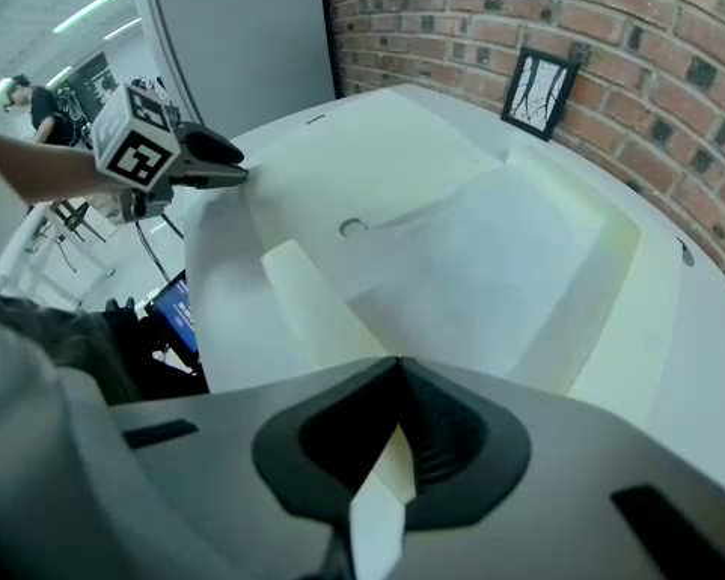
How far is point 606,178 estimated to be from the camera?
219 mm

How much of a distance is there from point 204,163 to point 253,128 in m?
0.604

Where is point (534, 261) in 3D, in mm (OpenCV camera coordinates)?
(162, -22, 177)

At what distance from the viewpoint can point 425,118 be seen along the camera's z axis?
0.348 meters

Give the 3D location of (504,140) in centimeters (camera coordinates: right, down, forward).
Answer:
(23.9, -25.3, 29.0)

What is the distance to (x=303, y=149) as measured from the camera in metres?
0.336

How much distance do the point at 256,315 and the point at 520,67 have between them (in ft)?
1.823

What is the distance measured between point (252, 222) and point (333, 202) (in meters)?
0.105

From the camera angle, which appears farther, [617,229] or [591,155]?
[591,155]

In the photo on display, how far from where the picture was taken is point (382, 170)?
278 millimetres

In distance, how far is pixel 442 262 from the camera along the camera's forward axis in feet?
0.642

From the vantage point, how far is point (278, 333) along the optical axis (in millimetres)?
197

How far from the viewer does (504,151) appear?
0.900ft

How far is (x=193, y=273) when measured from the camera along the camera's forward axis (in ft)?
0.804

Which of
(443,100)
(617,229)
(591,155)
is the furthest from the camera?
(443,100)

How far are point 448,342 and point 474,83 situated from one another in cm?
54.5

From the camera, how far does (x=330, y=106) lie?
425mm

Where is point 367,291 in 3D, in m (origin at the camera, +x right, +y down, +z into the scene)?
(0.004, 0.001, 0.197)

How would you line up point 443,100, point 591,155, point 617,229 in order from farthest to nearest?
point 443,100 > point 591,155 > point 617,229

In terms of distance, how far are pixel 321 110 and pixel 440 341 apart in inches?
20.67

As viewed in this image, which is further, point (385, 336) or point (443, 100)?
point (443, 100)

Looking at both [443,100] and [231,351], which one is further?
[443,100]

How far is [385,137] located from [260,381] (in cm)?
37.3
